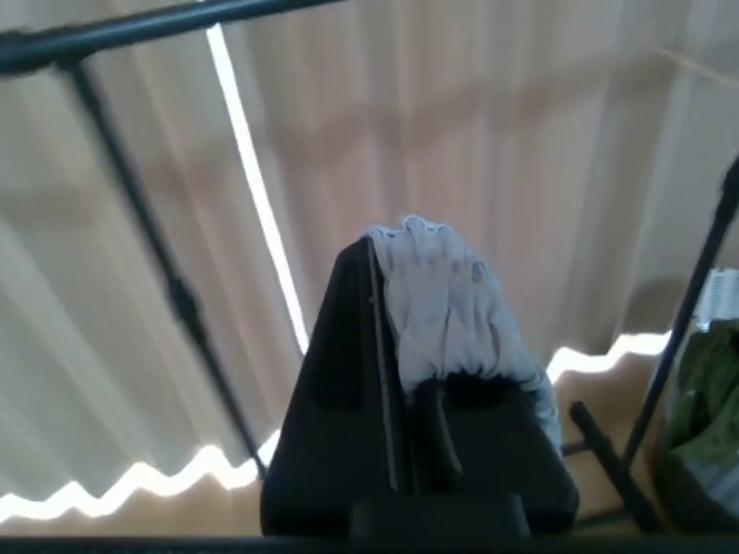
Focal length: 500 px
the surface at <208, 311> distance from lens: 95.5 centimetres
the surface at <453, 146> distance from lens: 83.2 centimetres
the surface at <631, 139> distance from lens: 90.6 centimetres
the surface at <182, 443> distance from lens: 118.5 centimetres
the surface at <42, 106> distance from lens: 64.1 centimetres
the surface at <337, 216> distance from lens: 88.3 centimetres
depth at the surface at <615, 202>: 99.1 centimetres
